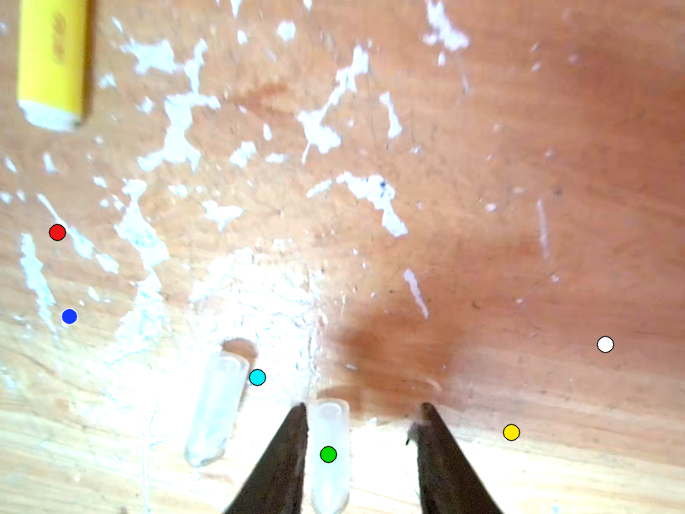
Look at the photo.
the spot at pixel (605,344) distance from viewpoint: 111 millimetres.
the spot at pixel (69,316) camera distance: 135 millimetres.
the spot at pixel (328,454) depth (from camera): 119 millimetres.
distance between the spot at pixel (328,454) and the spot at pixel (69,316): 117 millimetres.
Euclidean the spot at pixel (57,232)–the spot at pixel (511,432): 195 millimetres.
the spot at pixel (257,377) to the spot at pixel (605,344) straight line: 135 millimetres.
